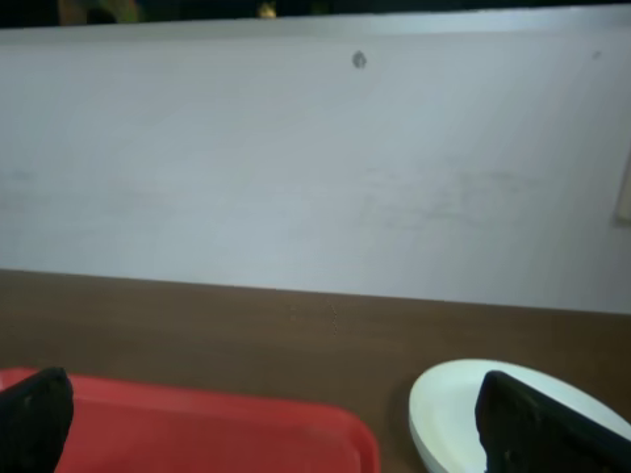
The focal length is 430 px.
What's the distance from my viewpoint to the spot at pixel (346, 183) in cm?
60.6 cm

What's the distance between the spot at pixel (359, 87) and the spot at pixel (279, 90) in cm?
10.6 cm

Between the spot at pixel (334, 86) and the spot at pixel (346, 183), what's the distance in cm?
13.1 cm

Quick sanity check: the spot at pixel (334, 86) more than 100 cm out from the camera? True or false?
false

So how far away from us is the spot at pixel (100, 435) in this picture in cm?
36.7 cm

Tell me the distance between the camera and the spot at pixel (359, 87). Give it in cm.
56.4 cm

Checking: how far is the spot at pixel (279, 90) from my camera right now in cm?
57.1 cm

For this image, determine the depth of the spot at pixel (112, 179). Give it in cm.
62.9 cm

